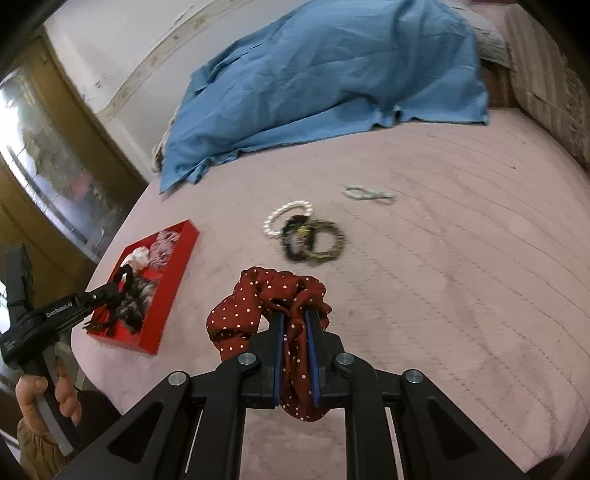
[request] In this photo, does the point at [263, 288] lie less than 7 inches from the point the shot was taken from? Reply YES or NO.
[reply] YES
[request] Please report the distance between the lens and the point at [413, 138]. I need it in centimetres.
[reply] 32.2 centimetres
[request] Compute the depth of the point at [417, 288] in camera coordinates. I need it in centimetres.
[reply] 18.3 centimetres
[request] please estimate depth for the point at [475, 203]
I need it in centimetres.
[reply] 19.9 centimetres
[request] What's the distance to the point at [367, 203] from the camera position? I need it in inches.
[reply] 10.9 inches
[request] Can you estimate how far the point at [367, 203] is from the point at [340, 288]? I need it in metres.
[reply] 0.125 metres
